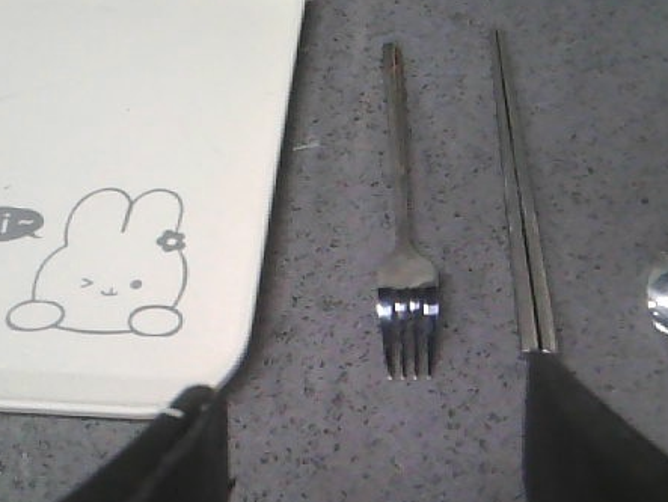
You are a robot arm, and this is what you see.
Input: Given 50 centimetres, is pixel (570,367) nearer the camera than that?
Output: Yes
Input: Given 50 centimetres, is pixel (450,204) nearer the camera than that?
Output: Yes
Input: Given 77 centimetres, is pixel (367,229) nearer the camera than that?
Output: Yes
Input: Given 57 centimetres, is pixel (305,465) nearer the camera than that?
Output: Yes
Input: Given 56 centimetres, is pixel (329,431) nearer the camera than that?
Output: Yes
Input: Given 23 centimetres, is pixel (602,88) nearer the camera than that?
Output: No
Input: From pixel (450,204), how far is pixel (602,88)? [cm]
Output: Approx. 10.7 centimetres
Input: Estimate the camera's range to pixel (140,112). [cm]
Output: Approx. 35.6 centimetres
